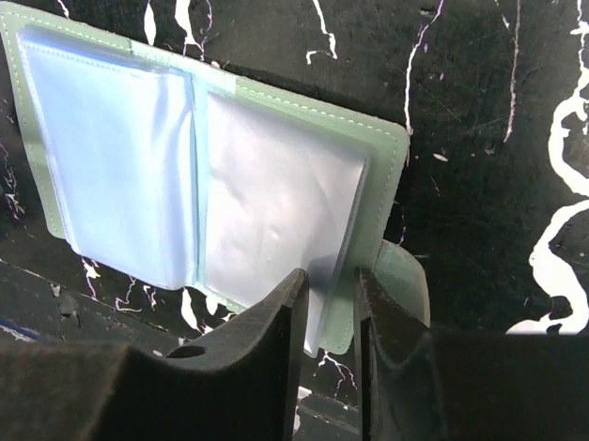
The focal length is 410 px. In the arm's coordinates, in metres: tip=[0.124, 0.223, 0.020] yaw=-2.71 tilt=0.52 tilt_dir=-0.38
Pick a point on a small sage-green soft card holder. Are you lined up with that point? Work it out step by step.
Small sage-green soft card holder: at (218, 180)
Spot straight below the gripper: (329, 276)
Offset right in the picture ≈ -0.044 m
Offset up in the picture ≈ 0.031 m
Picture right, in the arm's axes = (cos(yaw), sin(yaw)) = (cos(-2.71), sin(-2.71)) = (-0.908, -0.418)
Picture up, in the arm's axes = (-sin(yaw), cos(yaw)) = (0.418, -0.908)
Move = offset right × picture right + offset up × picture up = -0.044 × (-0.908, -0.418) + 0.031 × (0.418, -0.908) = (0.053, -0.010) m
New position = tip + move = (0.124, 0.223) + (0.053, -0.010) = (0.177, 0.213) m
Distance to move = √(0.053² + (-0.010)²) = 0.054 m
Lined up (within 0.02 m)? 0.054 ≥ 0.02, so no
